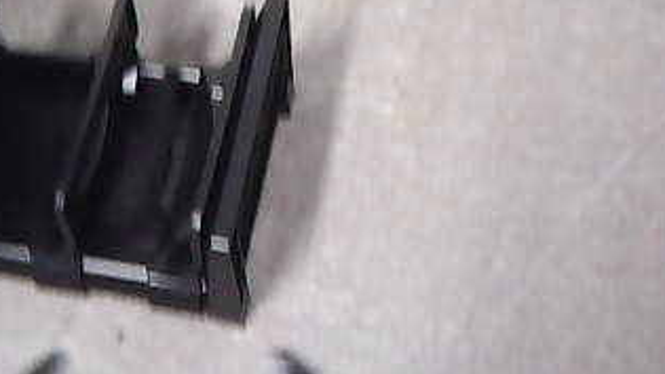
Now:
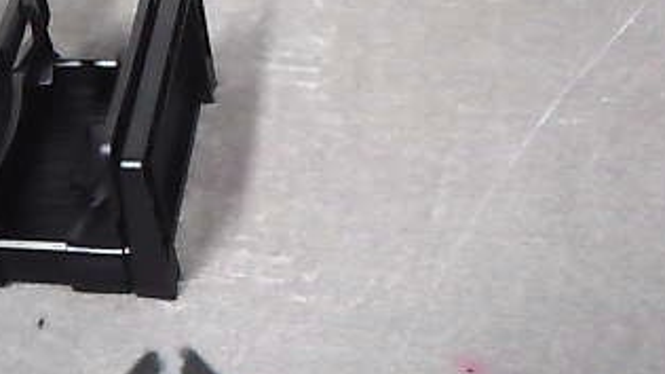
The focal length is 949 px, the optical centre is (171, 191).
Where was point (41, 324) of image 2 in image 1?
[120, 337]
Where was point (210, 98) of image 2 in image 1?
[287, 115]
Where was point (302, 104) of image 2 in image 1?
[377, 130]
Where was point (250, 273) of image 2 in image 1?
[315, 308]
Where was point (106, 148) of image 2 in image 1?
[196, 217]
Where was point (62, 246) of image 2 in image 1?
[143, 272]
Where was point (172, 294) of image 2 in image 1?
[241, 319]
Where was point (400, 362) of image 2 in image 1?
out of view
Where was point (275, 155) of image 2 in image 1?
[347, 183]
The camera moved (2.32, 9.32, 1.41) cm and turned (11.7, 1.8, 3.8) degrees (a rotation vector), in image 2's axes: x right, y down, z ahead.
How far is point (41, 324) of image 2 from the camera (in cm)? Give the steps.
Match in image 1: (120, 337)
Lens distortion: small
With the camera's turn undone = (120, 337) rotated by (-11.7, -1.8, -3.8) degrees = (103, 550)
Disparity in y = 550 - 324 = 226 px
Pixels from centre = 550 - 191 = 359 px
Depth = (focal length * move down - pixels from centre * move ahead) / disparity = (949 * 9.32 - 359 * 1.41) / 226 = (8844.68 - 506.19) / 226 = 8338.49 / 226 = 36.9 cm
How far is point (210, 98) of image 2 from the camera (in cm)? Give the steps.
Match in image 1: (287, 115)
Lens distortion: small
With the camera's turn undone = (287, 115) rotated by (-11.7, -1.8, -3.8) degrees = (258, 303)
Disparity in y = 303 - 98 = 205 px
Pixels from centre = 303 - 191 = 112 px
Depth = (focal length * move down - pixels from centre * move ahead) / disparity = (949 * 9.32 - 112 * 1.41) / 205 = (8844.68 - 157.92) / 205 = 8686.76 / 205 = 42.4 cm
